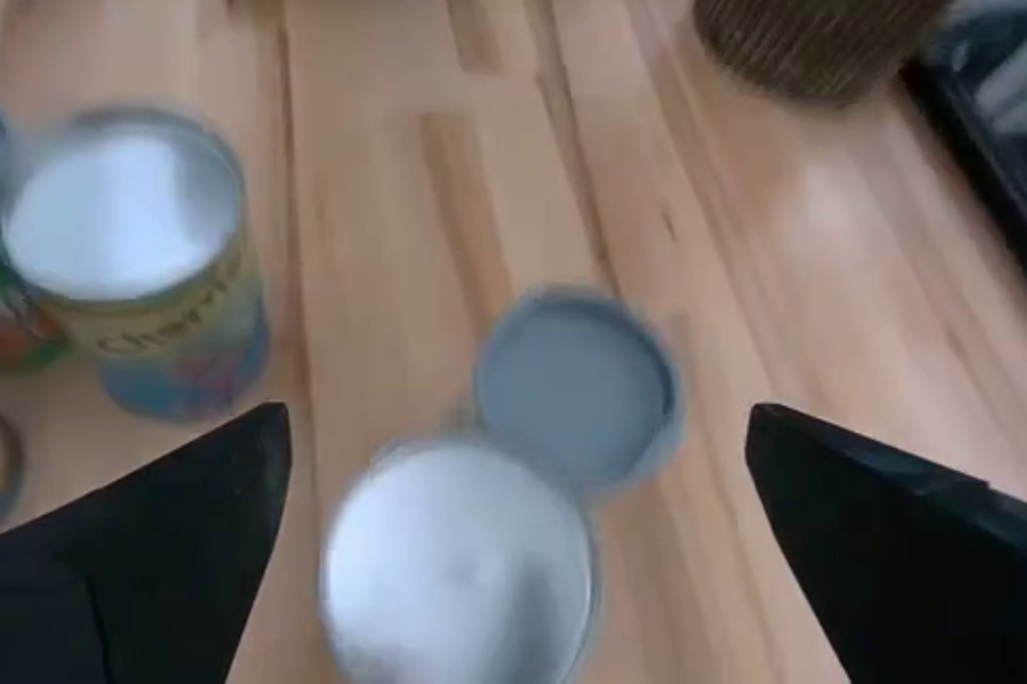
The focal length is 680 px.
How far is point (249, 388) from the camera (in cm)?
27.0
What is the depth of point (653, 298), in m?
0.326
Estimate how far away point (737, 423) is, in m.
0.302
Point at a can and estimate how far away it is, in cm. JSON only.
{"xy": [120, 226], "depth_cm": 18.8}
